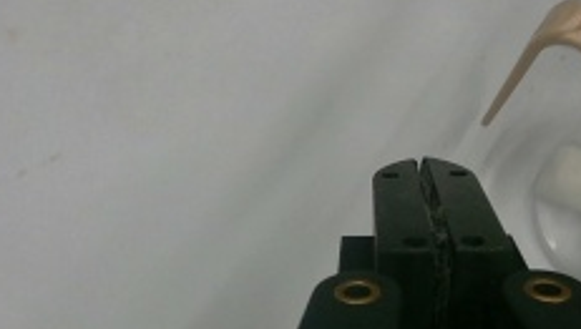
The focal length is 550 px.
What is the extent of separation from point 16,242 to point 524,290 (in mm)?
209

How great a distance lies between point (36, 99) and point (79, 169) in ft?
0.136

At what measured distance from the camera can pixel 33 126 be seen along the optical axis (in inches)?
9.94

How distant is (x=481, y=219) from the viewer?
90 millimetres

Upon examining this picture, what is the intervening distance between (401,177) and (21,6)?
23.5 cm

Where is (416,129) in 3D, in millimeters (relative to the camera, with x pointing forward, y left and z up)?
(241, -56, 16)

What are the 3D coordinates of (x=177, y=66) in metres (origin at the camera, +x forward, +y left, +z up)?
(0.263, 0.050, 0.044)

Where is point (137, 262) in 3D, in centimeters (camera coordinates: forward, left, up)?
(22.1, 5.8, -3.8)

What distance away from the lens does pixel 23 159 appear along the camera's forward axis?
0.806 feet

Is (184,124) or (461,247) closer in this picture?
(461,247)

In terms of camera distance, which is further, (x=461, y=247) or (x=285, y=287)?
(x=285, y=287)

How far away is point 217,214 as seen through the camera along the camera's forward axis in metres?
0.228

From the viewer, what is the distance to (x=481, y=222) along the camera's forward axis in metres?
0.089

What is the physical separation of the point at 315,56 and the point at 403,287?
0.193m

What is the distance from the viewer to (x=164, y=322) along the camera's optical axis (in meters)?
0.209

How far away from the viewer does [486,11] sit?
0.269 metres

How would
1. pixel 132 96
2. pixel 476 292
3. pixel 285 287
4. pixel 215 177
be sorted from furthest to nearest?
1. pixel 132 96
2. pixel 215 177
3. pixel 285 287
4. pixel 476 292

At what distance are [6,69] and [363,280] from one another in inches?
9.40

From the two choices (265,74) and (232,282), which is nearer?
(232,282)

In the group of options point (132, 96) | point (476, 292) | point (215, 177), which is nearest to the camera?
point (476, 292)

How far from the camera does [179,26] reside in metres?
0.274

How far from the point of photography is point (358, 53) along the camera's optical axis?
26.1cm

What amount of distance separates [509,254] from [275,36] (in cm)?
20.7
